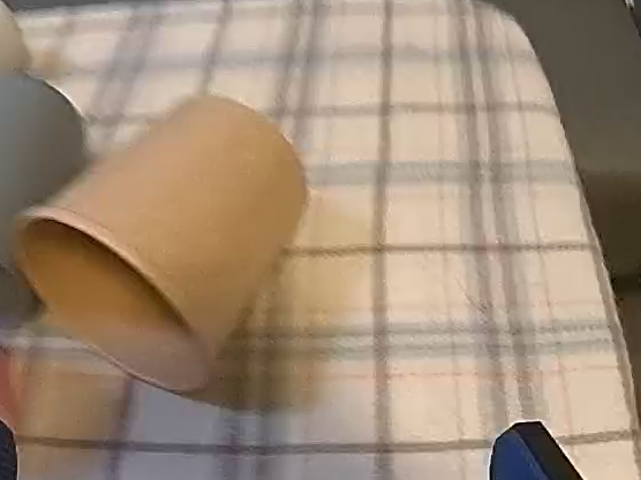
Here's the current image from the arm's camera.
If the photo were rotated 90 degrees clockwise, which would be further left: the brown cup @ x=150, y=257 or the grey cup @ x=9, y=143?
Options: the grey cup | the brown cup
the brown cup
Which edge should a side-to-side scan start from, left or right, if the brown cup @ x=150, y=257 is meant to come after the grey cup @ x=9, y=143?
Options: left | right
left
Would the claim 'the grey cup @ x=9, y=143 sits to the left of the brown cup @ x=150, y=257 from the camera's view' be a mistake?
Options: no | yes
no
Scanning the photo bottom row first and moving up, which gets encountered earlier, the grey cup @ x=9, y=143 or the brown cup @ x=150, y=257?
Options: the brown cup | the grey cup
the brown cup
